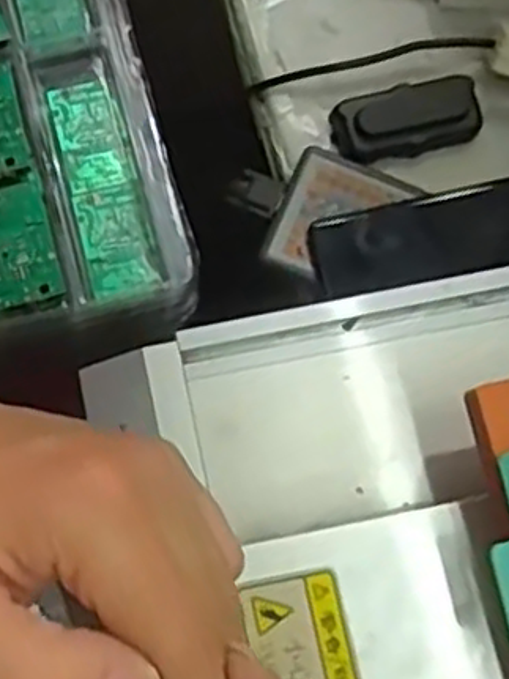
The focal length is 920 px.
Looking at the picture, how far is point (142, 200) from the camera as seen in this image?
0.782m

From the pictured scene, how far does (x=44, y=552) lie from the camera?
0.219 metres

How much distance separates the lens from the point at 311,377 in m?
0.525

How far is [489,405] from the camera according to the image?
18.48 inches

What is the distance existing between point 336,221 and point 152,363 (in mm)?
211

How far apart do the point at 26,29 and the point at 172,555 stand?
0.693 metres

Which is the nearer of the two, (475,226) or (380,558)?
(380,558)

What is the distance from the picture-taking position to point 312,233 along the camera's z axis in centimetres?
66.0

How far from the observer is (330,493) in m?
0.513

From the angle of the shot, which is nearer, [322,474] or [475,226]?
[322,474]

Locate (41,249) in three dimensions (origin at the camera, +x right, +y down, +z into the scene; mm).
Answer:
(-173, -73, 734)

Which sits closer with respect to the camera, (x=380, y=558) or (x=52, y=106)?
(x=380, y=558)

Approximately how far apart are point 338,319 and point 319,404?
0.049 metres

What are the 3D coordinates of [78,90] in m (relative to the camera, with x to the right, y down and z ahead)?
(-0.155, -0.220, 0.789)

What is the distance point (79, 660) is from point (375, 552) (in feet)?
0.981

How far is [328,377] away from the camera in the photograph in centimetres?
52.6

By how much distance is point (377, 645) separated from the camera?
1.573 ft

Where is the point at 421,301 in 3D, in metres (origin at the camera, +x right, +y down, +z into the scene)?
(0.093, -0.022, 0.540)

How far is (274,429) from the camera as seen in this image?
0.520 m

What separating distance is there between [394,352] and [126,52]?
41.0 centimetres

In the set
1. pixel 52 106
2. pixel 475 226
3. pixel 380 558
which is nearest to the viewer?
pixel 380 558

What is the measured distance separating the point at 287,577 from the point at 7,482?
0.917ft

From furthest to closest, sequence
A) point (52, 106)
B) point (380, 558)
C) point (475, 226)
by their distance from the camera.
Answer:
1. point (52, 106)
2. point (475, 226)
3. point (380, 558)
